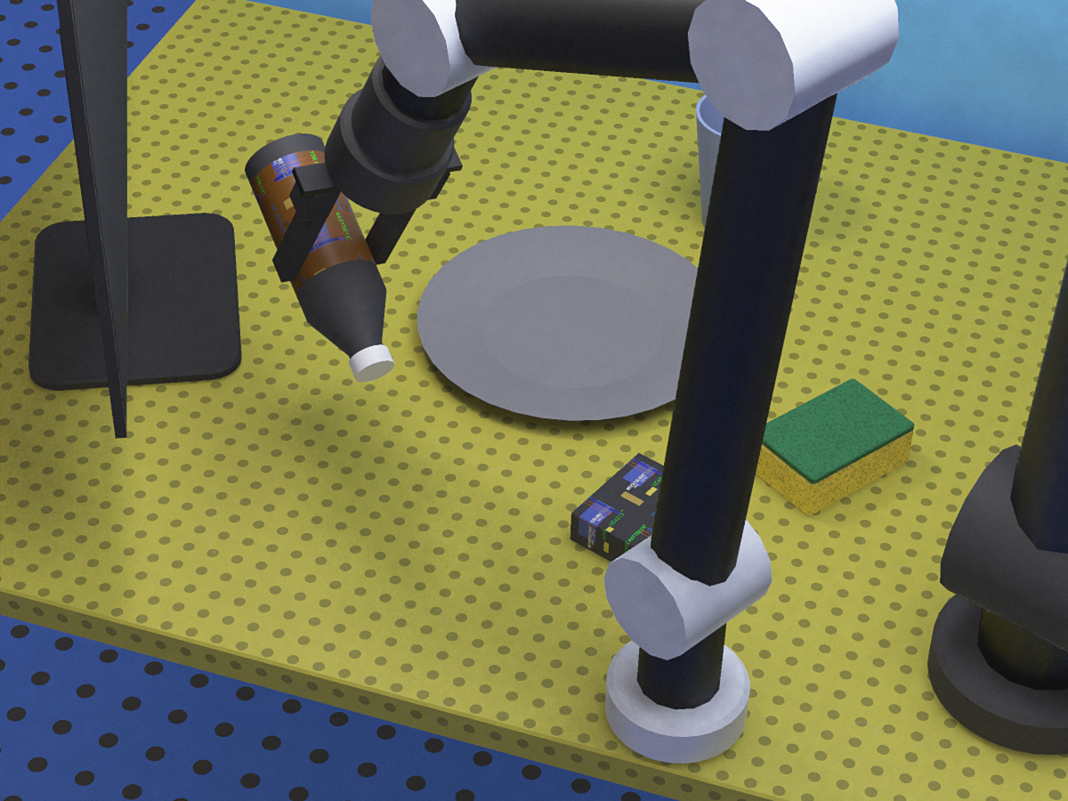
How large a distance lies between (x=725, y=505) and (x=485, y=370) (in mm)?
468

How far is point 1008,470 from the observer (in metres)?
1.48

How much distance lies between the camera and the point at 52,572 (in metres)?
1.64

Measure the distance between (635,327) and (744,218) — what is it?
0.65 m

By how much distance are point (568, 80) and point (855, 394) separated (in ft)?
1.81

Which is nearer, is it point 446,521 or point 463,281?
point 446,521

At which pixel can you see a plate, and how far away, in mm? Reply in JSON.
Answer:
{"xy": [562, 321], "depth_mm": 1867}

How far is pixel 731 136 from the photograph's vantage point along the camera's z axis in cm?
119.5

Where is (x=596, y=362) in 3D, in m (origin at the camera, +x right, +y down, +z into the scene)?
(0.051, -0.031, 1.828)

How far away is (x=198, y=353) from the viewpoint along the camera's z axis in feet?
5.96

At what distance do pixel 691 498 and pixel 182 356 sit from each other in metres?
0.59

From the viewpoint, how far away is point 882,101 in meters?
2.13

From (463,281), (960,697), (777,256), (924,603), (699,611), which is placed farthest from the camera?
(463,281)

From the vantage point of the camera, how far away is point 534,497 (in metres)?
1.71

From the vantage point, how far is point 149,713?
2.45 m

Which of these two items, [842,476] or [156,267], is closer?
[842,476]

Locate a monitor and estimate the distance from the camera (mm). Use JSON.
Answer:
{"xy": [161, 250], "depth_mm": 1920}

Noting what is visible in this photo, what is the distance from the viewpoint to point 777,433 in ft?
5.62

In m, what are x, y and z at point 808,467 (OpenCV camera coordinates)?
(0.206, 0.050, 1.684)
